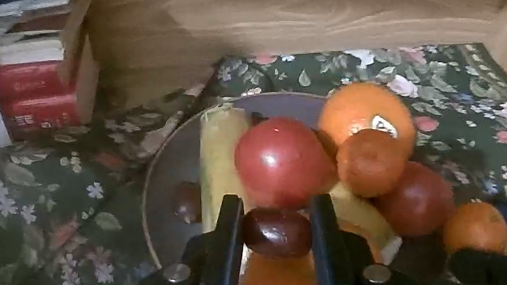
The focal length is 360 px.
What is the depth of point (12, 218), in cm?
17.6
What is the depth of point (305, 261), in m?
0.13
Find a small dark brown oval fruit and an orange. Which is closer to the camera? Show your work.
Small dark brown oval fruit: at (279, 233), depth ~ 11.4 cm
Orange: at (357, 108), depth ~ 21.7 cm
Comparison: 11.4 < 21.7
Closer to the camera: small dark brown oval fruit
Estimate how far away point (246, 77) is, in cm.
33.3
